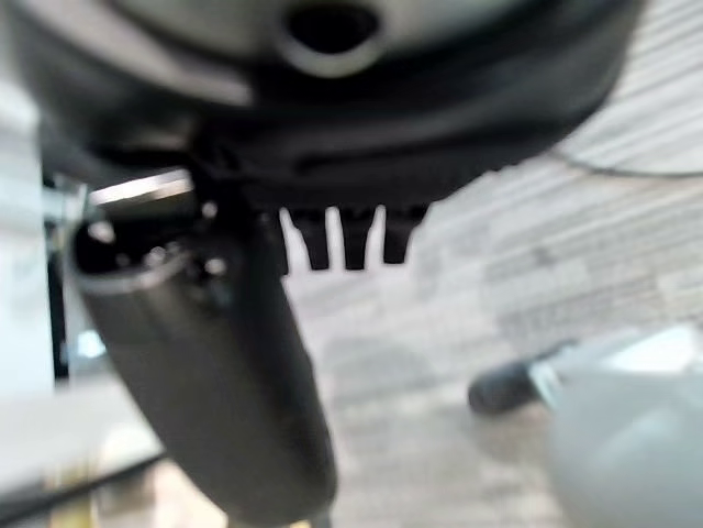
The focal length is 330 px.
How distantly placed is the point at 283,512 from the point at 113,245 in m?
0.121

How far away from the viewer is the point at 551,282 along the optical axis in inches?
20.01

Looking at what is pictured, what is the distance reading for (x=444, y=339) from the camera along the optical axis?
572 millimetres

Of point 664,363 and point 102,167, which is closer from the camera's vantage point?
point 102,167

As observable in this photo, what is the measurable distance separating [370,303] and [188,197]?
0.581 metres

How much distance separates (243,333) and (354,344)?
57.8 centimetres

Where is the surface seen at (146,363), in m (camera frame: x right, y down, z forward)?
(-0.049, 0.022, 0.081)

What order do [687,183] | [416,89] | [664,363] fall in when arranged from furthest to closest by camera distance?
[687,183] → [664,363] → [416,89]

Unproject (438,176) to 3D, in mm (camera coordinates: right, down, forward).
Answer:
(19, -21, 72)

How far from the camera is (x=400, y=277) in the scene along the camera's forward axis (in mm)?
622

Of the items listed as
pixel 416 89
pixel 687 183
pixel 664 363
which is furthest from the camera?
pixel 687 183

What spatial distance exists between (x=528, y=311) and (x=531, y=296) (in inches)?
0.95

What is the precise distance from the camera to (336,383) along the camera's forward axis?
2.163 feet

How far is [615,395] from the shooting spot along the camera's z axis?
201 mm

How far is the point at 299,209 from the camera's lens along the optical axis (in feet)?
0.287

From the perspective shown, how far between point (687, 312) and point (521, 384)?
22.7 centimetres

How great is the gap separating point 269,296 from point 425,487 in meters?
0.604

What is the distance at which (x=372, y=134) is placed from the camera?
61 mm

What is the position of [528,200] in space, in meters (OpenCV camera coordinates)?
(0.285, -0.117, 0.535)

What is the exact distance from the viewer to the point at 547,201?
1.713 feet

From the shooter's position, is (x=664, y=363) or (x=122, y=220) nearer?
(x=122, y=220)

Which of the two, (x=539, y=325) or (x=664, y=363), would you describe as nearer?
(x=664, y=363)

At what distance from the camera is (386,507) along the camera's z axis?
0.585 meters
